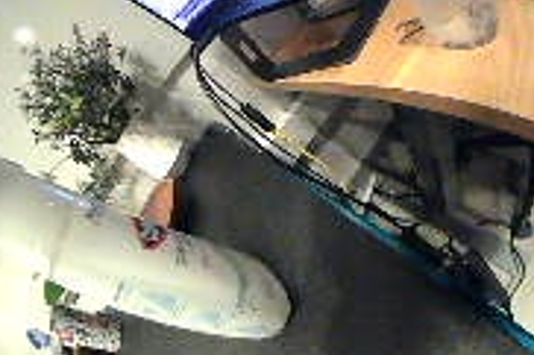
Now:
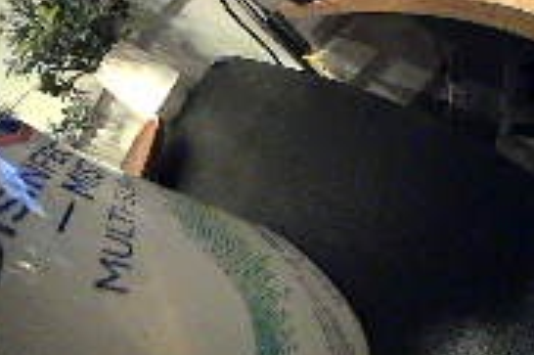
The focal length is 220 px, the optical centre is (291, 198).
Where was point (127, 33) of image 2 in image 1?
[136, 111]
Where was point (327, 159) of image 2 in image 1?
[272, 217]
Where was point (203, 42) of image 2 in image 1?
[197, 109]
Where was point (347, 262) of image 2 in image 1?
[279, 265]
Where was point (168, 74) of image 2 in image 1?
[173, 145]
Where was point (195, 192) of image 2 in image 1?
[206, 236]
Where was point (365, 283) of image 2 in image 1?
[285, 273]
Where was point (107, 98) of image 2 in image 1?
[121, 159]
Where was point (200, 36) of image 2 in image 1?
[194, 104]
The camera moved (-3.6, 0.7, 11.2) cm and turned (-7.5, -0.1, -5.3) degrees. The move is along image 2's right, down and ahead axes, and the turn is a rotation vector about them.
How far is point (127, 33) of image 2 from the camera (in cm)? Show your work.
In image 1: (136, 111)
Lens distortion: too large to triangulate
Estimated depth ≈ 29.9 cm
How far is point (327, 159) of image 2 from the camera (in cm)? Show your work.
In image 1: (272, 217)
Lens distortion: small
Corrected for the turn = (272, 217) rotated by (7.5, 0.1, 5.3) degrees = (272, 186)
Shift in x = 272 − 327 = -55 px
Pixels from centre = 272 − 291 = -19 px
Depth = (focal length × move right − pixels from centre × move ahead) ÷ shift = (220 × (-3.6) − (-19) × 11.2) ÷ (-55) = (-792 − (-212.8)) ÷ (-55) = -579.2 ÷ (-55) = 10.5 cm
